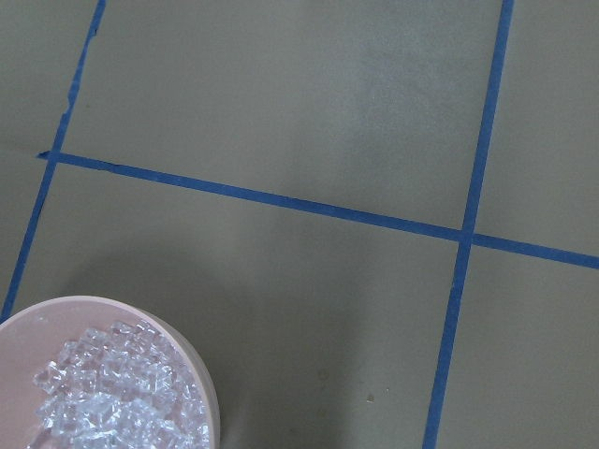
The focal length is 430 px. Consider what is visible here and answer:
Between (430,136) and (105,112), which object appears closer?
(430,136)

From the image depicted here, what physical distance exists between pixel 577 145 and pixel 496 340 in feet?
0.606

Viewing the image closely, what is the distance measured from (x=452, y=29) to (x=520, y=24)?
0.062 meters

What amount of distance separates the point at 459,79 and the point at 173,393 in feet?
1.216

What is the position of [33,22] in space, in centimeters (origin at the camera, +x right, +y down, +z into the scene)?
(-28.8, -21.6, 46.4)

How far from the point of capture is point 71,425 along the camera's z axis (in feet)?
1.143

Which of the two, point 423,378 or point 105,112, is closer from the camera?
point 423,378

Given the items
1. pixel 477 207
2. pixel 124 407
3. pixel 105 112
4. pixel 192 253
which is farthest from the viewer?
pixel 105 112

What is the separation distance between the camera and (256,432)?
14.64 inches

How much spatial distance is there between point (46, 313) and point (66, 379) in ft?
0.235

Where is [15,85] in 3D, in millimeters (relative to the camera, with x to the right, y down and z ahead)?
(-301, -145, 454)

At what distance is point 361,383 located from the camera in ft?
1.209

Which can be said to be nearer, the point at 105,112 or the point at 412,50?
the point at 412,50

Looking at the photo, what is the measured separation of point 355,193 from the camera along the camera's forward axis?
394 mm

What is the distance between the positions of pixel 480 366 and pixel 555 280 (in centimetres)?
9.6

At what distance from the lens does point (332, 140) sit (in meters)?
0.405

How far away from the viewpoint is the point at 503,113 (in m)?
0.390

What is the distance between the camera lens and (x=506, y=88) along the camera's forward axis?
1.290 feet

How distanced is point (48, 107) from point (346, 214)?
327 millimetres

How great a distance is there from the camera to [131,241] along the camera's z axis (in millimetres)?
413

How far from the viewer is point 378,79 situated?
0.408m

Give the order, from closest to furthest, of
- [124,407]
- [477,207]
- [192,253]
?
1. [124,407]
2. [477,207]
3. [192,253]

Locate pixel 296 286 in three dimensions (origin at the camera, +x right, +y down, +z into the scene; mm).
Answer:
(-4, 57, 388)
